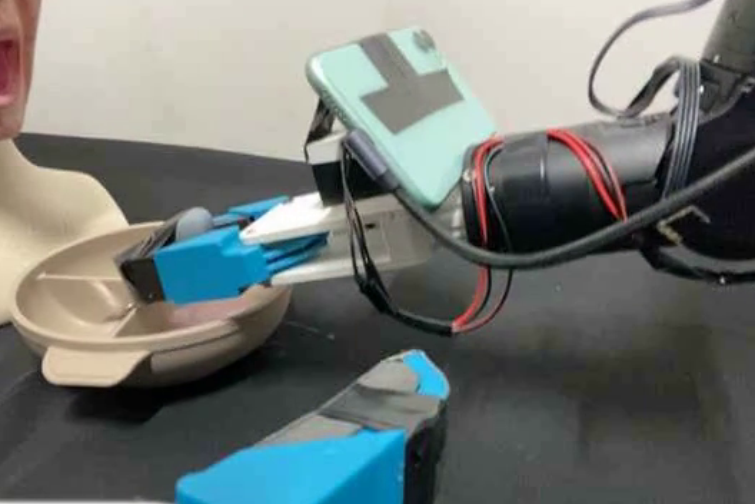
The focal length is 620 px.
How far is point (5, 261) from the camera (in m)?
0.437
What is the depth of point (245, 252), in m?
0.293
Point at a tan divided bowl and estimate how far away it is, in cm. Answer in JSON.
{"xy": [75, 311], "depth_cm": 41.9}
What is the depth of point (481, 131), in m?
0.307
